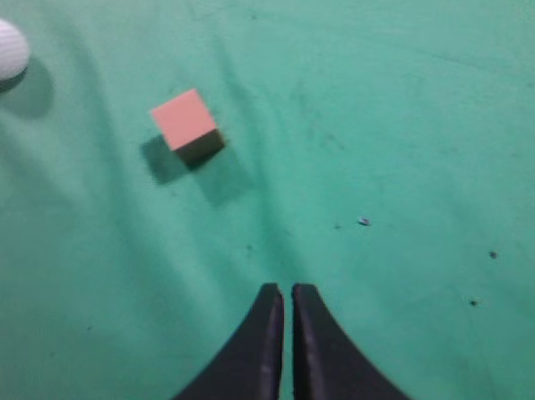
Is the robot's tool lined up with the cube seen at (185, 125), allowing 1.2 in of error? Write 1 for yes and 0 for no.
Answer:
0
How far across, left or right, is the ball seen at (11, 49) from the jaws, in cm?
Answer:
17.3 left
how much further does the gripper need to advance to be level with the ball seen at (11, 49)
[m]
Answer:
0.205
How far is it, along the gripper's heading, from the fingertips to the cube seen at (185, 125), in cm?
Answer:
16.3
